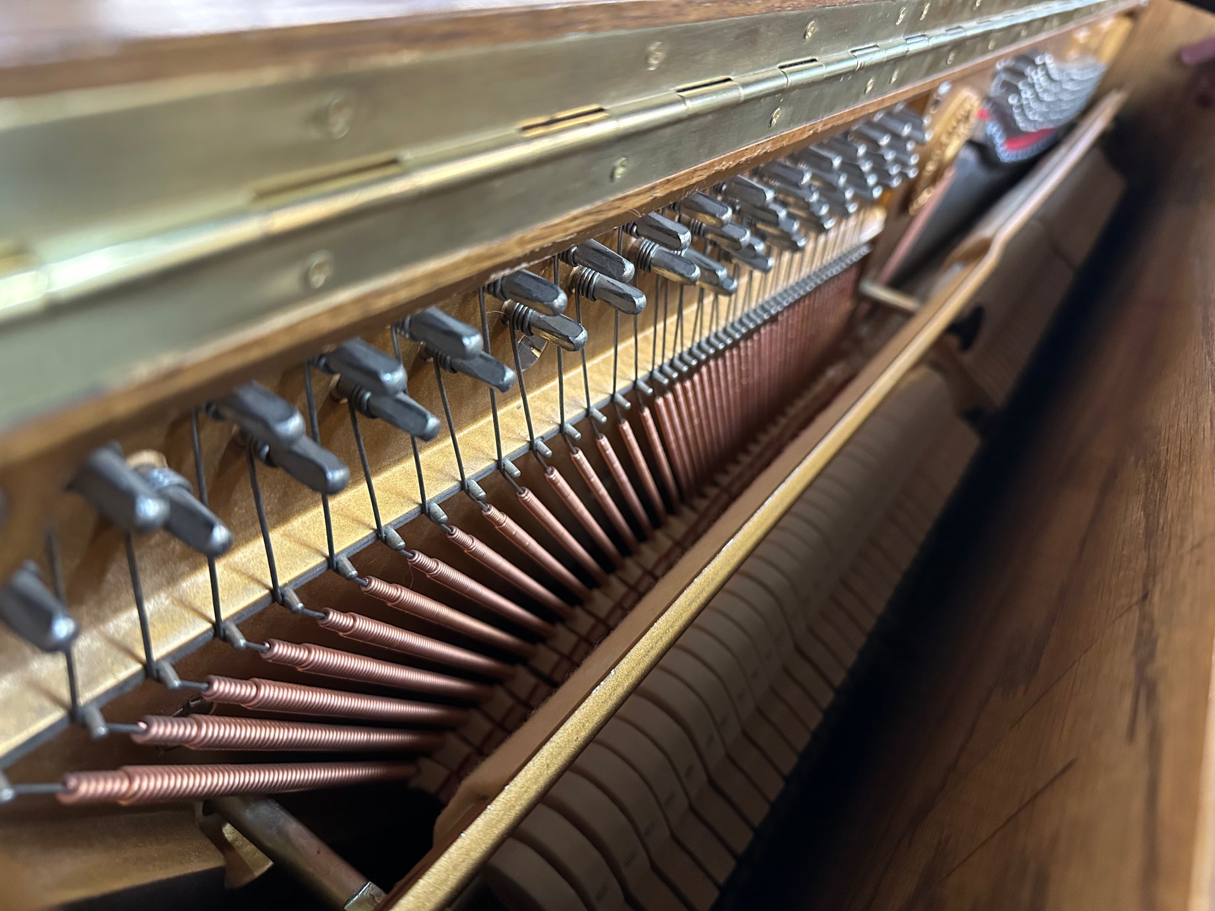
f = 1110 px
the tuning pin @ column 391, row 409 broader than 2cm No.
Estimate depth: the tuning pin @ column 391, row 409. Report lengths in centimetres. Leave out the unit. 25.6
